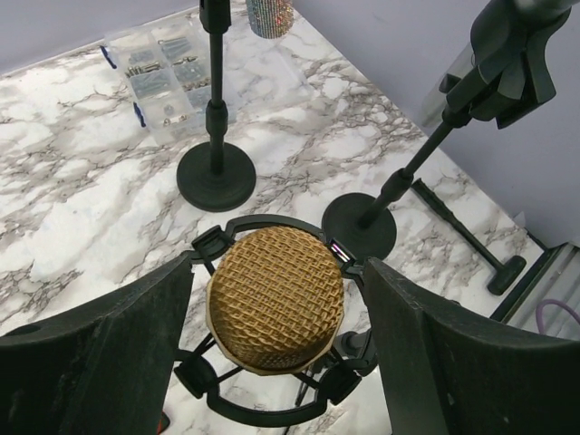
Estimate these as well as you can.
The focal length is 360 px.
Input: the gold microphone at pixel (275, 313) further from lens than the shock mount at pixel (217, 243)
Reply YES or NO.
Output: NO.
